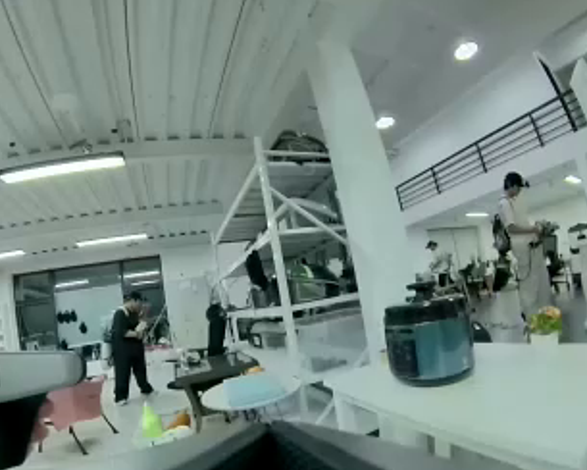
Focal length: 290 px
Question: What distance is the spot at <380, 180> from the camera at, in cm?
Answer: Around 163.8 cm.

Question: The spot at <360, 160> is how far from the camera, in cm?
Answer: Around 163.0 cm.

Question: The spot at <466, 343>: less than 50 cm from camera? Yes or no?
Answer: No.

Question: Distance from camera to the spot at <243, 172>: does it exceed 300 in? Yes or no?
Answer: No.

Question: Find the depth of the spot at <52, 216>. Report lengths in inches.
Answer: Around 146.6 in.

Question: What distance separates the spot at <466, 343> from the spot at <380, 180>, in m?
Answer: Around 1.114 m.

